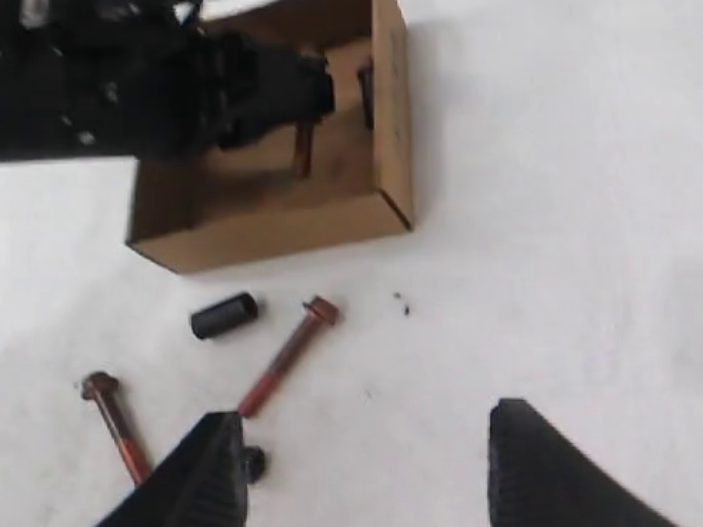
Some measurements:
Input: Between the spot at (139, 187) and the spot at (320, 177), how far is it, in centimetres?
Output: 10.1 centimetres.
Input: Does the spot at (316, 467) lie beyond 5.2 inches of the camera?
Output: Yes.
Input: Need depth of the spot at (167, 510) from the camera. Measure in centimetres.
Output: 8.7 centimetres.
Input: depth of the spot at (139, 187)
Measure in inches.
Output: 15.2 inches.
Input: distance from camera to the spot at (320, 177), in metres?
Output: 0.374 metres.
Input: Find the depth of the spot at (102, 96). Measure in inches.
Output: 11.2 inches.
